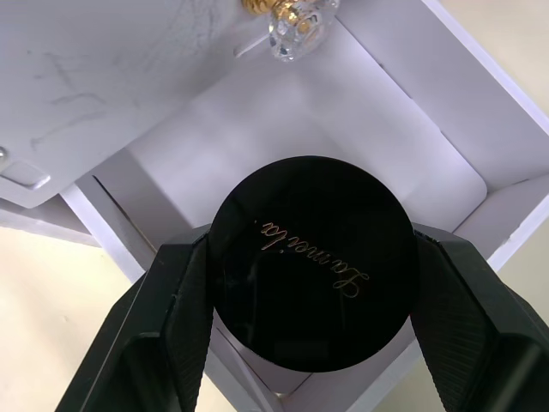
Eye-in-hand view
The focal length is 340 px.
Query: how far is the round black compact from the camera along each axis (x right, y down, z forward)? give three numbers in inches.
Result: (0.4, 0.6, 3.1)
